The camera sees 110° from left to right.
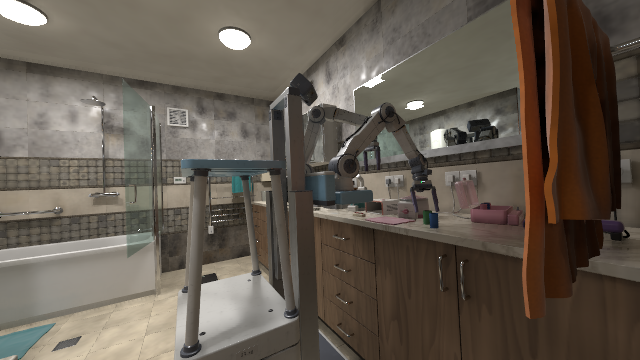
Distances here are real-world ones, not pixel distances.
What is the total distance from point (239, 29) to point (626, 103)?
2.443 m

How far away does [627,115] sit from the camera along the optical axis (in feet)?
2.615

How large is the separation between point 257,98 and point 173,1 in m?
1.943

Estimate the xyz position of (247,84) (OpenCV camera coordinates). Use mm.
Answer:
(-1013, -1335, 3138)

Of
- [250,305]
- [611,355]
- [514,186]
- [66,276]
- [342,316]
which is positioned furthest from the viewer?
[66,276]

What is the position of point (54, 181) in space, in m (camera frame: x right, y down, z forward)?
(-2.901, 0.016, 2.454)

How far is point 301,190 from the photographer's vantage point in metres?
0.881

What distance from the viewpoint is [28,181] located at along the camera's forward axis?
2.359 meters

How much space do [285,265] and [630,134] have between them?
1292 millimetres

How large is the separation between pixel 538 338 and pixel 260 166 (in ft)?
3.013

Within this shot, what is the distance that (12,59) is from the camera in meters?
2.335

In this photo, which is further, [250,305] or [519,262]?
[250,305]

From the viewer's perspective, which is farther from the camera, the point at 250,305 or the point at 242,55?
the point at 242,55

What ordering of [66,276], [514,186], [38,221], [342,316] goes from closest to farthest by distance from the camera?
[514,186], [342,316], [66,276], [38,221]

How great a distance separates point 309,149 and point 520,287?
98.7 cm

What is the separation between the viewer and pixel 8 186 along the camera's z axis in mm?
2287

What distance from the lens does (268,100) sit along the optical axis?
12.308ft

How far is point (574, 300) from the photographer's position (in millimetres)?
551

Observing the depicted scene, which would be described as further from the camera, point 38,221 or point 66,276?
point 38,221

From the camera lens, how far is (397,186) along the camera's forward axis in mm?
1630

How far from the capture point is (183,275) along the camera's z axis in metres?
2.803

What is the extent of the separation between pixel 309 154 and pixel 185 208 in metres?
2.620

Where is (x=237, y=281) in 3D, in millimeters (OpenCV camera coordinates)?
(-391, 481, 1064)
